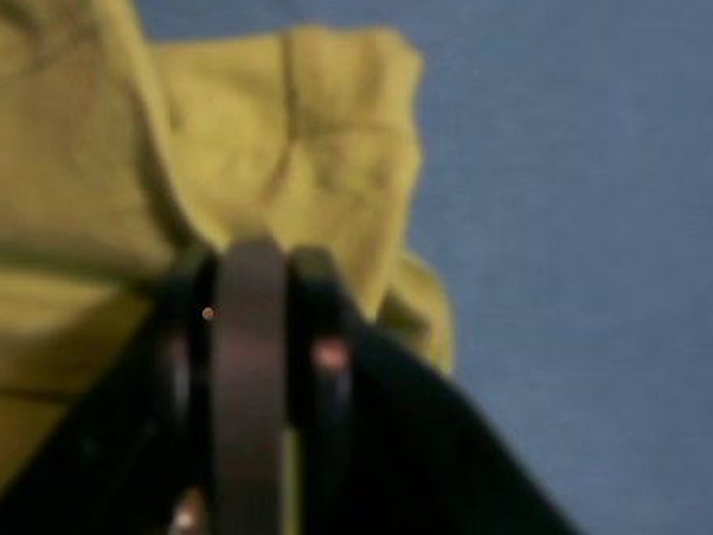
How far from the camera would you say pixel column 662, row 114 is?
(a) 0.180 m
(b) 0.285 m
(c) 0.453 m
a
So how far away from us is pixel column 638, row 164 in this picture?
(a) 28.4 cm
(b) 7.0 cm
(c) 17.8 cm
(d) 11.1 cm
c
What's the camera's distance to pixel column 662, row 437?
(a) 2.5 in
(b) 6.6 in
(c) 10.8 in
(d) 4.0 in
b
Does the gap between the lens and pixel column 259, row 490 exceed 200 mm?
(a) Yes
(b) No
b
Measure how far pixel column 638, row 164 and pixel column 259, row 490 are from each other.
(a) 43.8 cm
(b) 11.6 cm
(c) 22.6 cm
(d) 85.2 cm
b
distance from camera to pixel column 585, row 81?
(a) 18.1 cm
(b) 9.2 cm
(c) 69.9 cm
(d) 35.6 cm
a
